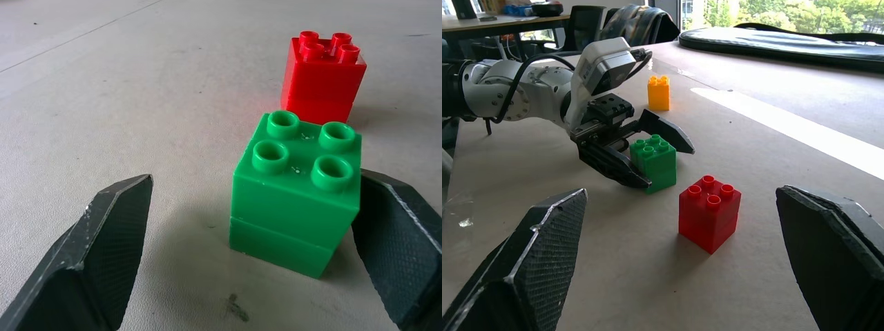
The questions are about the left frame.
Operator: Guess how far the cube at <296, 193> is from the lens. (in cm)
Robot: approximately 6.6 centimetres
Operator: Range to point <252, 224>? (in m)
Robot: approximately 0.080 metres
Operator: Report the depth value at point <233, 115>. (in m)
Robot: approximately 0.153 metres
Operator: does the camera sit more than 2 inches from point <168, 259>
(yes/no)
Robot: yes
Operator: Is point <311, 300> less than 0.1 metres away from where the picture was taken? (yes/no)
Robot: yes
